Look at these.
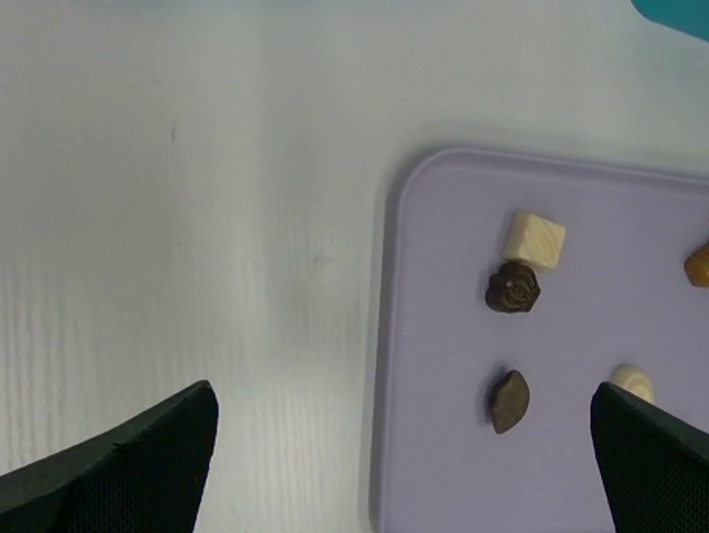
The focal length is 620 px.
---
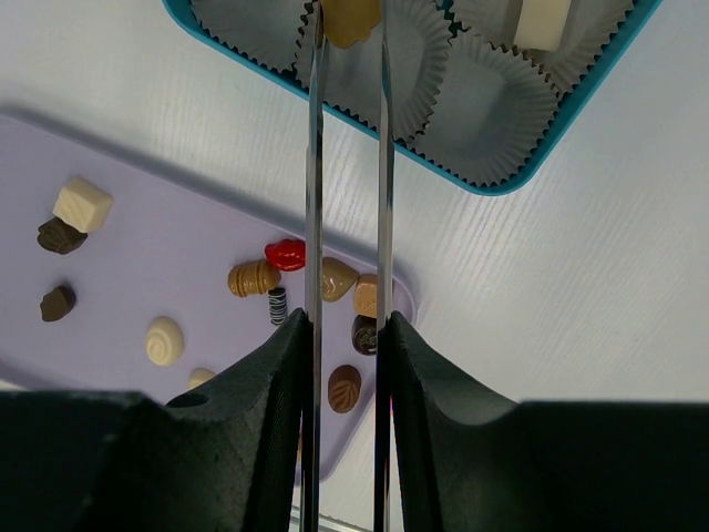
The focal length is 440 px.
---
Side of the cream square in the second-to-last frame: right.
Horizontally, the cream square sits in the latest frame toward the left.
